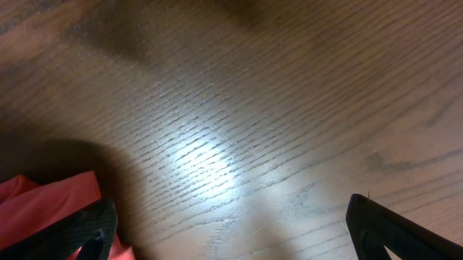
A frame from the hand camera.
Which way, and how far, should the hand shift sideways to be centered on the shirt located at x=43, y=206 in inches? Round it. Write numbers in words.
Left: five inches.

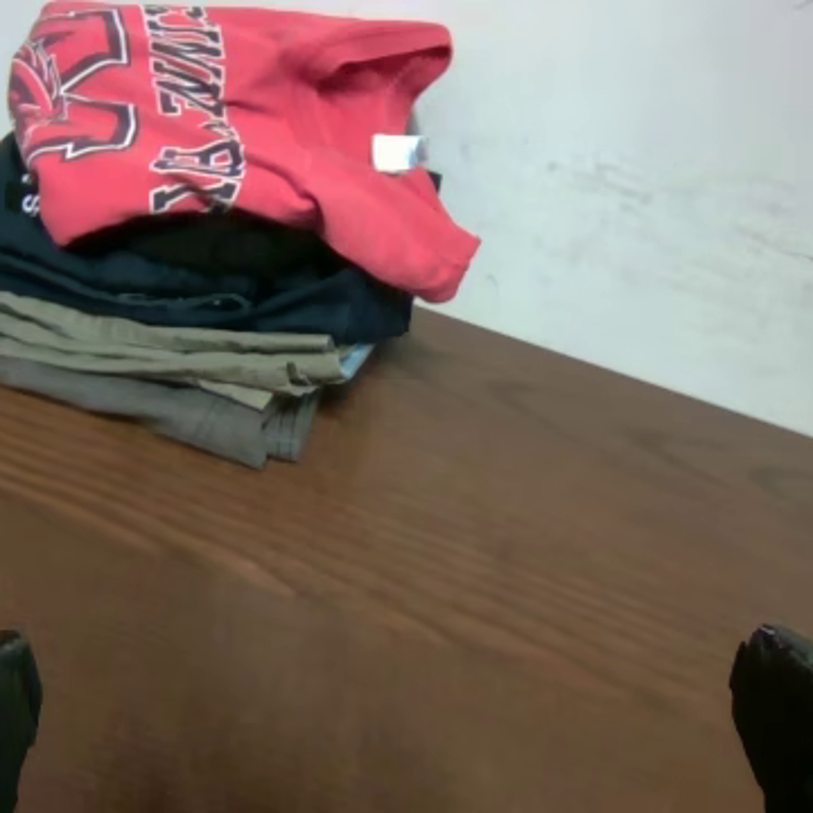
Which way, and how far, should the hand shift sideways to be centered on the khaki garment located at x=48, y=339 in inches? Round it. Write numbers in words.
Left: seven inches.

